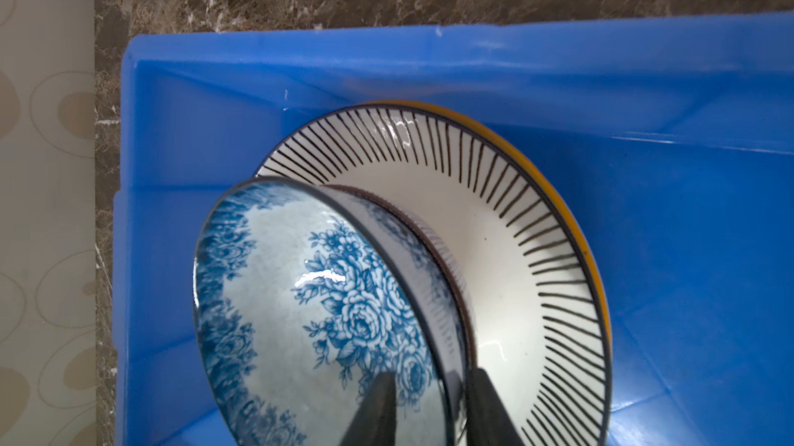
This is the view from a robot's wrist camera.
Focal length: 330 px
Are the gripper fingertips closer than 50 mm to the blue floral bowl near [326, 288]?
no
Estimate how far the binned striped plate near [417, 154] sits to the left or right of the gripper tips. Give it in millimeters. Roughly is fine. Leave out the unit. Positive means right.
-5
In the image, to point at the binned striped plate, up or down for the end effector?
up
